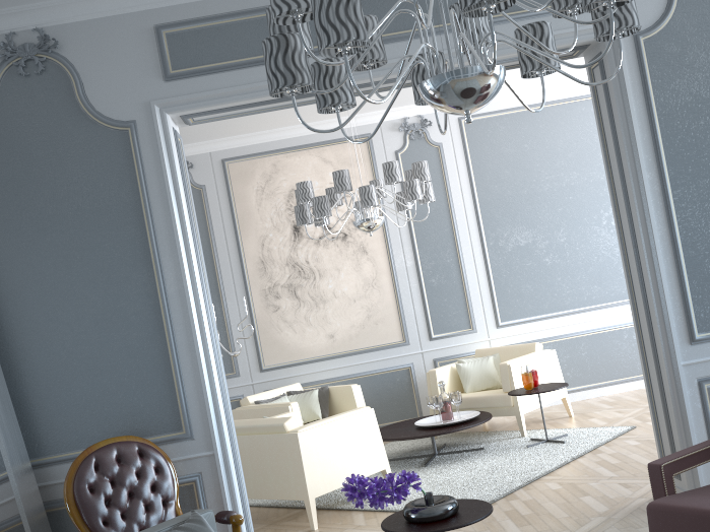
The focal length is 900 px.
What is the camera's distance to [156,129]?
402cm

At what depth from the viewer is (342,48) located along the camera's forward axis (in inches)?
80.7

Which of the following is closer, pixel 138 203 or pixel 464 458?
pixel 138 203

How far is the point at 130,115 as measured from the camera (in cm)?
403

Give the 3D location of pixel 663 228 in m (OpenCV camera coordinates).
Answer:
(1.40, -0.17, 4.12)

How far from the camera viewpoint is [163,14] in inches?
160

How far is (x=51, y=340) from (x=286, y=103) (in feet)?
5.02

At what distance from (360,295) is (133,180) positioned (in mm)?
3866

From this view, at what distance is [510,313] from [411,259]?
97 cm

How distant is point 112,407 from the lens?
3.97m

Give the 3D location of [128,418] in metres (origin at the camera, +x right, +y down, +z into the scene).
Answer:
(-1.01, 0.68, 3.97)

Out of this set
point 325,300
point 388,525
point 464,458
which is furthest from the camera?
point 325,300

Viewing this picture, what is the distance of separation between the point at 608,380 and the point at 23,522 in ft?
17.9

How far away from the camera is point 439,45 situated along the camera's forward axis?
13.5 feet

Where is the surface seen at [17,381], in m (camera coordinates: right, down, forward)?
(-1.49, 0.51, 3.96)

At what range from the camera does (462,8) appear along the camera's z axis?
1936 mm

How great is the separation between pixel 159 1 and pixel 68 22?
417 millimetres

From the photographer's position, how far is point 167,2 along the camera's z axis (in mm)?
4047

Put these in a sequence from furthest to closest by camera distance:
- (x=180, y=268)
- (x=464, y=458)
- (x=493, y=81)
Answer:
1. (x=464, y=458)
2. (x=180, y=268)
3. (x=493, y=81)

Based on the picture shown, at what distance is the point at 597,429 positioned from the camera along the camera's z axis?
6.26m

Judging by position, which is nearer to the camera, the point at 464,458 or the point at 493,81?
the point at 493,81

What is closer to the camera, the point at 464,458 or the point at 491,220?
the point at 464,458

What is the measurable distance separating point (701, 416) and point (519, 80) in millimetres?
4097
